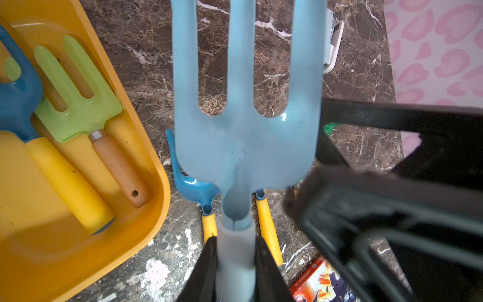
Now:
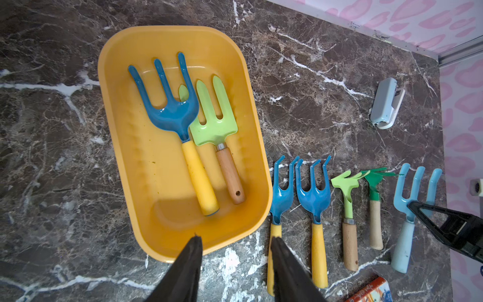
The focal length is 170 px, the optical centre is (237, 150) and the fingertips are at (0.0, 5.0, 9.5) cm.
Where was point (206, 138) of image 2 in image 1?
[75, 129]
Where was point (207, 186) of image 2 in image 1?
[84, 195]
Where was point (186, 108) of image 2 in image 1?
[22, 91]
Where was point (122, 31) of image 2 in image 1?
out of view
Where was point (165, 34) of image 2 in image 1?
out of view
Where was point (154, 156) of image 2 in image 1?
out of view
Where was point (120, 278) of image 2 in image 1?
out of view
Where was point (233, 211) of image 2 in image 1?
[139, 215]
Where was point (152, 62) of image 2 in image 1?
out of view
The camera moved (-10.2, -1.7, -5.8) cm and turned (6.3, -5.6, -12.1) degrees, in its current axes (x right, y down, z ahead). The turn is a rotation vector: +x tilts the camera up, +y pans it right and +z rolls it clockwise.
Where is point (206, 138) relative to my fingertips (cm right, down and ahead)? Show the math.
Match in image 1: (75, 129)
Lens distortion: small
With the camera's turn undone = (75, 129) rotated by (-6.3, 5.6, 12.1) degrees = (111, 120)
Disparity in x = 111 - 206 = -95 px
Pixels from centre = 111 - 237 = -126 px
Depth = (focal length * move right - pixels from centre * move ahead) / disparity = (170 * (-10.2) - (-126) * (-5.8)) / (-95) = (-1734 - 730.8) / (-95) = -2464.8 / (-95) = 25.9 cm
Right of the camera: about -4.6 cm
Down from the camera: about -1.6 cm
From the fingertips = (right, down, depth) - fingertips = (-4.6, -1.6, 25.9) - (0.0, 5.0, 9.5) = (-4.6, -6.6, 16.4) cm
Between the fingers? no
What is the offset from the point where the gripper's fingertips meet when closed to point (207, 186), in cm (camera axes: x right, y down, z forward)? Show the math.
Match in image 1: (84, 195)
Lens distortion: small
With the camera's turn undone = (84, 195) rotated by (-6.3, 5.6, 12.1) degrees = (101, 181)
Disparity in x = 101 - 207 = -106 px
Pixels from centre = 101 - 237 = -136 px
Depth = (focal length * move right - pixels from centre * move ahead) / disparity = (170 * (-10.2) - (-136) * (-5.8)) / (-106) = (-1734 - 788.8) / (-106) = -2522.8 / (-106) = 23.8 cm
Right of the camera: about -4.2 cm
Down from the camera: about 4.8 cm
From the fingertips = (right, down, depth) - fingertips = (-4.2, 4.8, 23.8) - (0.0, 5.0, 9.5) = (-4.2, -0.2, 14.3) cm
Between the fingers? no
